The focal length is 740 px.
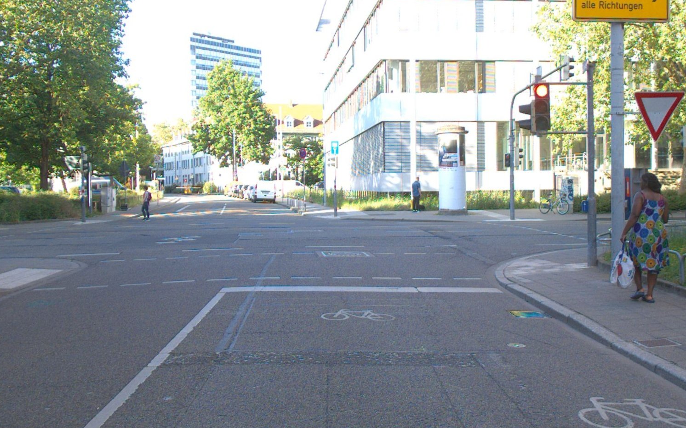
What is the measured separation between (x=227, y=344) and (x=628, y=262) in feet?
17.1

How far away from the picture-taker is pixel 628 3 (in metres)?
10.9

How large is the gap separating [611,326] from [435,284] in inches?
159

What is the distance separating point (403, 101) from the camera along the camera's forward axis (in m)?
46.8

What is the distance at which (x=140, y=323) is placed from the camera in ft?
28.6

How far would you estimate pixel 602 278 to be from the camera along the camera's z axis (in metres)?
11.5

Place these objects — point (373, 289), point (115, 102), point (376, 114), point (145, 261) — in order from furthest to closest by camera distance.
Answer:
point (376, 114), point (115, 102), point (145, 261), point (373, 289)

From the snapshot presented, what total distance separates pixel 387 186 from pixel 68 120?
1931 cm

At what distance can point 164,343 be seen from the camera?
758 centimetres

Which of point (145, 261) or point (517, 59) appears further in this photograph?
point (517, 59)

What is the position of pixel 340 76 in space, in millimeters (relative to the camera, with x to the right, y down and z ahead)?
(-215, -13070, 73884)

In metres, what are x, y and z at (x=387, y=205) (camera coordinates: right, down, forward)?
(2.48, -0.49, 41.06)

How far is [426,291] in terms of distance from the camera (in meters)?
11.2

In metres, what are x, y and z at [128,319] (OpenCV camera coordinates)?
(-2.60, 1.22, 9.13)

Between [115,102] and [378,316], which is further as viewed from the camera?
[115,102]

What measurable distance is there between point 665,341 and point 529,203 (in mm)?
34375

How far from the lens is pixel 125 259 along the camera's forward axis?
16.8 meters

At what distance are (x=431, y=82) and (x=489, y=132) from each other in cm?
653

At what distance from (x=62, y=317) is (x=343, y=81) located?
63256 mm

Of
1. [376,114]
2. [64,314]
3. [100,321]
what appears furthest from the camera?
[376,114]

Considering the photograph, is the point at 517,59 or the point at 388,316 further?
the point at 517,59

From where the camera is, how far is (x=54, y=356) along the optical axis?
7.33 m

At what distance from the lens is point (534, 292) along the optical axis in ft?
35.2
